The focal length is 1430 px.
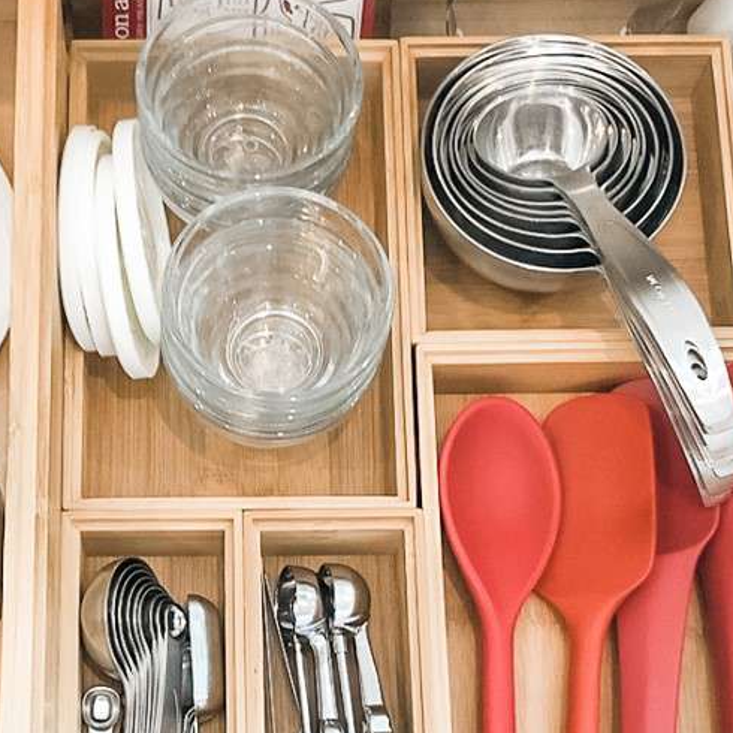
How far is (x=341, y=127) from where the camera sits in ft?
2.63

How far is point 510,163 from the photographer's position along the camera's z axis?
0.88m

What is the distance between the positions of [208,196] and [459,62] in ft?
0.58

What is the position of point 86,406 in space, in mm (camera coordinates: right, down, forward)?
(-162, 23, 814)

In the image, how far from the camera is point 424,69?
0.88 meters

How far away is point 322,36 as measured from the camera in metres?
0.84

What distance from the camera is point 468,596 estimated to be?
811mm

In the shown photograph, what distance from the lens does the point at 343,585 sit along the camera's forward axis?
0.79 meters

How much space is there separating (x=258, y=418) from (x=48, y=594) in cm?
15

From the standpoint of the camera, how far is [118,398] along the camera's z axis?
830mm

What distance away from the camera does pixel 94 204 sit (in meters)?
0.76

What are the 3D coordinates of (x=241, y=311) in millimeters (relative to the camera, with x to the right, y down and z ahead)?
(-74, -32, 842)

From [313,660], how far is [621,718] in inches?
6.7

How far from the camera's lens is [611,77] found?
864 millimetres

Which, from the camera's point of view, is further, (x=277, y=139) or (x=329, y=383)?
(x=277, y=139)

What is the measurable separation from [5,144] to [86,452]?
21cm

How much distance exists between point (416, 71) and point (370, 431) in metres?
0.22

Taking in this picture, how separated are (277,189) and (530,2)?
0.24 metres

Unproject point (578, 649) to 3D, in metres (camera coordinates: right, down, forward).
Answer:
(0.12, 0.16, 0.79)
